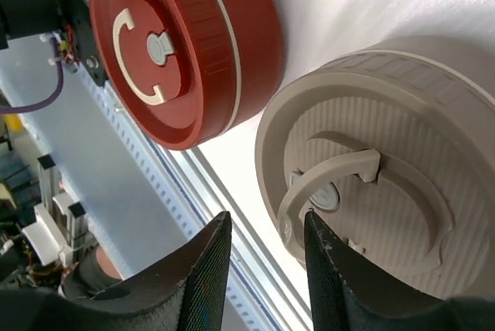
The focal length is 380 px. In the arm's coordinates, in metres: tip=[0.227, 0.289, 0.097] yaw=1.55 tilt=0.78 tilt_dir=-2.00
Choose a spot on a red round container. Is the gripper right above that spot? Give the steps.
Red round container: pixel (188, 32)
Where the gripper would land: (307, 187)
Offset right in the image ≈ -0.071 m
Offset up in the image ≈ 0.053 m
Image right, in the arm's axes = (cos(yaw), sin(yaw)) = (cos(1.55), sin(1.55)) = (0.021, 1.000)
Image up, in the arm's axes = (-sin(yaw), cos(yaw)) = (-1.000, 0.021)
Move = offset right × image right + offset up × image up = -0.071 × (0.021, 1.000) + 0.053 × (-1.000, 0.021) = (-0.054, -0.070) m
Goal = tip + move = (0.227, 0.289) + (-0.054, -0.070) = (0.173, 0.219) m
Length of the move = √((-0.054)² + (-0.070)²) = 0.088 m
Lined up (within 0.02 m)? 0.088 ≥ 0.02, so no
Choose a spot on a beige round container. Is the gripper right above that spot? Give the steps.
Beige round container: pixel (417, 143)
Where the gripper would land: (307, 187)
Offset right in the image ≈ 0.041 m
Offset up in the image ≈ 0.038 m
Image right, in the arm's axes = (cos(yaw), sin(yaw)) = (cos(1.55), sin(1.55)) = (0.021, 1.000)
Image up, in the arm's axes = (-sin(yaw), cos(yaw)) = (-1.000, 0.021)
Move = offset right × image right + offset up × image up = 0.041 × (0.021, 1.000) + 0.038 × (-1.000, 0.021) = (-0.037, 0.042) m
Goal = tip + move = (0.227, 0.289) + (-0.037, 0.042) = (0.190, 0.331) m
Length of the move = √((-0.037)² + 0.042²) = 0.056 m
Lined up (within 0.02 m)? 0.056 ≥ 0.02, so no
